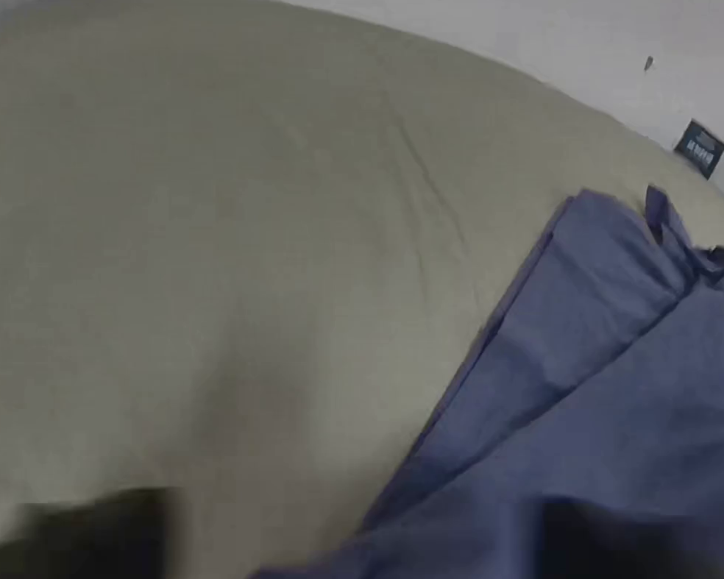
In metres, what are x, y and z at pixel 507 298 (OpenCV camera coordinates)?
(0.094, 0.005, 0.261)

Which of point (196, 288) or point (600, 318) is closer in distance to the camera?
point (196, 288)

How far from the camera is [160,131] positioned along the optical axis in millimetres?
293

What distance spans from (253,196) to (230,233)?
0.128 feet

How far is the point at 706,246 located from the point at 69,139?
0.770 m

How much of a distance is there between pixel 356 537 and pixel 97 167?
0.280m

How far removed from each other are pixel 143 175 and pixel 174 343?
5.50 inches

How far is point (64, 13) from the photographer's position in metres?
0.518

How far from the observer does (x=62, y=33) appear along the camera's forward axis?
0.435 meters

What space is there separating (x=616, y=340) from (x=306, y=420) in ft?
0.747

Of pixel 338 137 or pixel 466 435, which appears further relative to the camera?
pixel 338 137

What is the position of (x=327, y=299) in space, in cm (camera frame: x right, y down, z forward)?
(-1.9, 0.5, 22.2)

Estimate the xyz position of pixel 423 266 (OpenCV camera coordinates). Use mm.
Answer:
(38, -14, 259)

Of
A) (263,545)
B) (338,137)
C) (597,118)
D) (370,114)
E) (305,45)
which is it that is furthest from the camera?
(597,118)

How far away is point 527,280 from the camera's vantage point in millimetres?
277

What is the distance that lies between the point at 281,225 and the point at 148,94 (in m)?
0.223

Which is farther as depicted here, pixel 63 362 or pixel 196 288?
pixel 196 288

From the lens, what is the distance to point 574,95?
93.1 centimetres

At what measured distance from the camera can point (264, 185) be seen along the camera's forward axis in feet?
0.897

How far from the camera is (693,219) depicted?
0.543 m

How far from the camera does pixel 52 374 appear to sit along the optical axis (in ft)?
0.501

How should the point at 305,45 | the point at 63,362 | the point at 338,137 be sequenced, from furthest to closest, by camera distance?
the point at 305,45, the point at 338,137, the point at 63,362

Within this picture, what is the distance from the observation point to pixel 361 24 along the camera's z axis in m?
0.764
